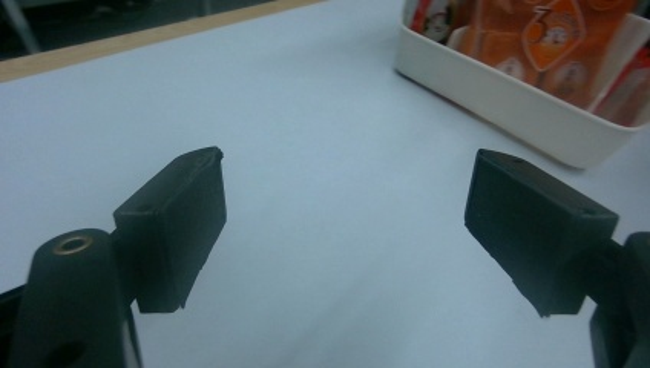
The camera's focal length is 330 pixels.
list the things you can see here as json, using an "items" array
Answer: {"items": ["white bin", "orange packet", "red packet", "white tabletop", "dark gripper fingers"]}
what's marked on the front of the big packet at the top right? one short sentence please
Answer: it has a pale outlined emblem with what looks like a 3 in it.
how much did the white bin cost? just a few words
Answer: can't tell from a photo
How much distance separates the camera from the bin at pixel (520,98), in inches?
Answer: around 11.0 inches
